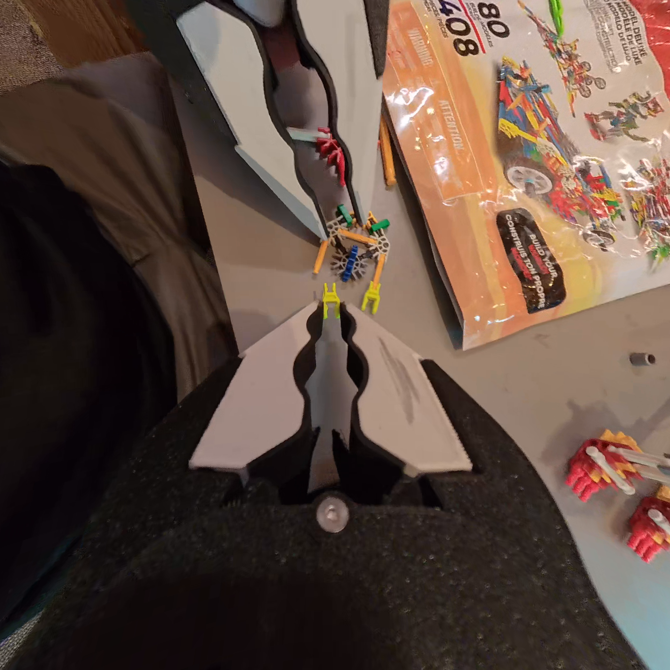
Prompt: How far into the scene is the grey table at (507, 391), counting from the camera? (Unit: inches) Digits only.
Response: 7.3

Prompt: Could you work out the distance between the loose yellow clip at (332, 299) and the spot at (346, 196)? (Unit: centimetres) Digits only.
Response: 8.3

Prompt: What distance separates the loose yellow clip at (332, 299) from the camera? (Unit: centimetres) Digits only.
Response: 15.3

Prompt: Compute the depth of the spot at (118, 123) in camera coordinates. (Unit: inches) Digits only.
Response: 10.9

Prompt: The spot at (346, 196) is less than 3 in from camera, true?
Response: No

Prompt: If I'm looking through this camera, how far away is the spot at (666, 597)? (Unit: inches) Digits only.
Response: 7.2

